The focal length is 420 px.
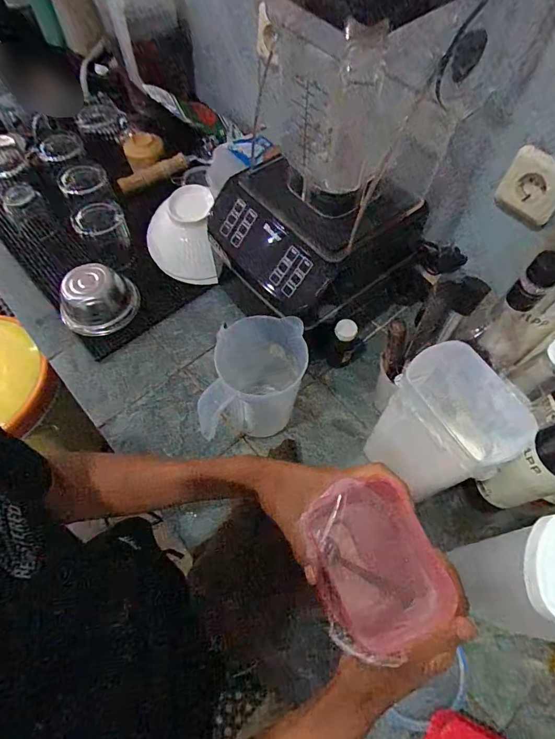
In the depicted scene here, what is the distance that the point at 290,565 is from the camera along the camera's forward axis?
1.808 feet

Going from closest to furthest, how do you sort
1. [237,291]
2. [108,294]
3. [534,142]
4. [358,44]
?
1. [358,44]
2. [534,142]
3. [108,294]
4. [237,291]

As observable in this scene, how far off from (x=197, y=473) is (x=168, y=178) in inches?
25.83

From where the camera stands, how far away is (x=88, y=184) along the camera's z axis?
2.414 ft

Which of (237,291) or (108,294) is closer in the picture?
(108,294)

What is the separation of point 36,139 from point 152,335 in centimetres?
49.3

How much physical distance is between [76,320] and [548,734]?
2.693ft

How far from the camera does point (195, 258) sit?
0.717m

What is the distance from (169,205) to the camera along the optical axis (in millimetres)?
681

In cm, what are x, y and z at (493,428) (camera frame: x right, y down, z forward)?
(22.0, 6.0, 42.5)

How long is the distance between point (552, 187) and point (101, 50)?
3.324 ft

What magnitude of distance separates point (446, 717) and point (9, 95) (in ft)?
4.720

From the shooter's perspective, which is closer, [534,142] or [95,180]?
[534,142]

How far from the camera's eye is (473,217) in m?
0.650

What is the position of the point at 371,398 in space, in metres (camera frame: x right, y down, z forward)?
(0.145, 0.044, 0.641)

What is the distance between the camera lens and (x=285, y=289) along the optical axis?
54.6 cm

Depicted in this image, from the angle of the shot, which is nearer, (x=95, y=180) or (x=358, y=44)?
(x=358, y=44)

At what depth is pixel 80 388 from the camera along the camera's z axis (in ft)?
2.142

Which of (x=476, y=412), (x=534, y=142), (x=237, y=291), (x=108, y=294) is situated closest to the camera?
(x=476, y=412)

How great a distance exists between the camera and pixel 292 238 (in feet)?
1.740

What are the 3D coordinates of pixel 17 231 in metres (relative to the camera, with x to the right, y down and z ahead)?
(-0.487, -0.258, 0.783)

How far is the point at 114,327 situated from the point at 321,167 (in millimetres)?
404

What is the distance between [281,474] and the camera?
1.316 feet
